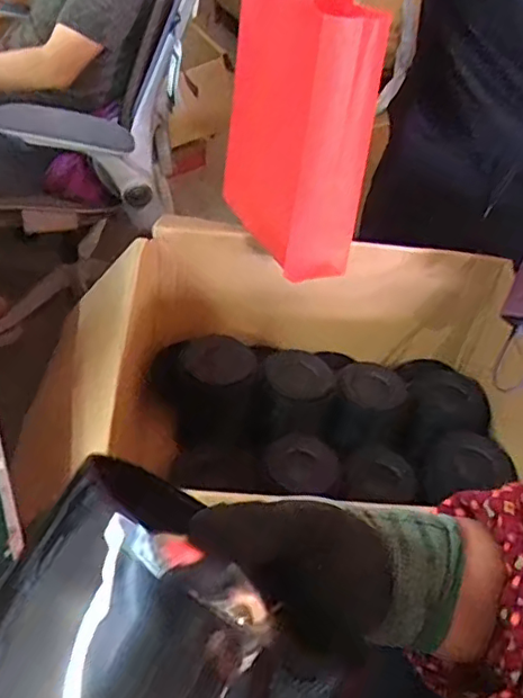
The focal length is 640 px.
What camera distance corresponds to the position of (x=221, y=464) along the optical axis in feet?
3.438

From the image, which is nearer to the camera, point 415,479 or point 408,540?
point 408,540

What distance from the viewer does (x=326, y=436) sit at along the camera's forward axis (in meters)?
1.042

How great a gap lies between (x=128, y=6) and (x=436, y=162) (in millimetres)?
638

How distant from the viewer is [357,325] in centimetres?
119.1

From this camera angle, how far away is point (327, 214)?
914 millimetres

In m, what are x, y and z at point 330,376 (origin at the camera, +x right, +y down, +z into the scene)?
(0.114, 0.045, 1.083)

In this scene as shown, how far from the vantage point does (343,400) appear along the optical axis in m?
1.053

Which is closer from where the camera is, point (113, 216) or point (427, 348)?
point (427, 348)

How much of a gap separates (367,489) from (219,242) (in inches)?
18.05

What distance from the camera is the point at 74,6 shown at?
1.146 m

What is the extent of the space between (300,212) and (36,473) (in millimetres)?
524

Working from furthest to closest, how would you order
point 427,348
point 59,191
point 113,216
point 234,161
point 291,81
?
point 113,216, point 59,191, point 427,348, point 234,161, point 291,81

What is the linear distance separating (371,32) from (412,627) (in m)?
0.629

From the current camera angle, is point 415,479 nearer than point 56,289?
Yes

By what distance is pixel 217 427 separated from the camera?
104.2cm

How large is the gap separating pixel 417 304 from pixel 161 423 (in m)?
0.485

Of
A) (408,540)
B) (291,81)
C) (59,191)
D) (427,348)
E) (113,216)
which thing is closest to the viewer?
(408,540)

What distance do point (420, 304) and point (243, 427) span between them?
1.231 ft

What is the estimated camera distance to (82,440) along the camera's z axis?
2.424ft

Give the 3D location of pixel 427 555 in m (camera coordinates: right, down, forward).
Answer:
(0.084, 0.104, 0.339)

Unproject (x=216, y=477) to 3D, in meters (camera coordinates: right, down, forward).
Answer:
(-0.073, 0.207, 1.052)

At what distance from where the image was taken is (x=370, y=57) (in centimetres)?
74.7
